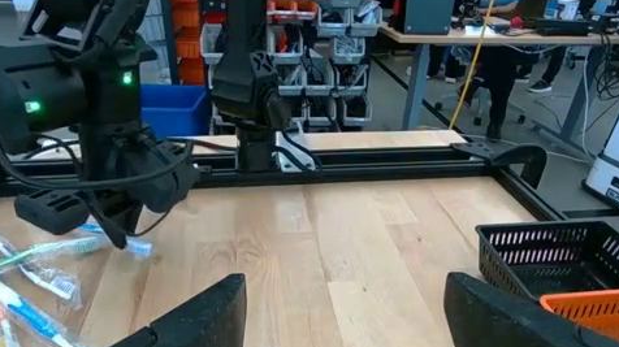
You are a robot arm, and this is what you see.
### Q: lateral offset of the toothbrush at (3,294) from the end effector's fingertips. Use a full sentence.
Laterally, the toothbrush at (3,294) lies away from the gripper tips by 30.0 centimetres left.

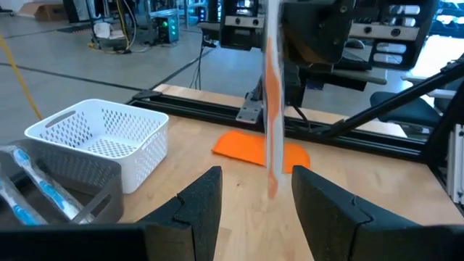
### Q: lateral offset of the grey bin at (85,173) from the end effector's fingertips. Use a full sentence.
Laterally, the grey bin at (85,173) lies away from the gripper tips by 24.6 centimetres left.

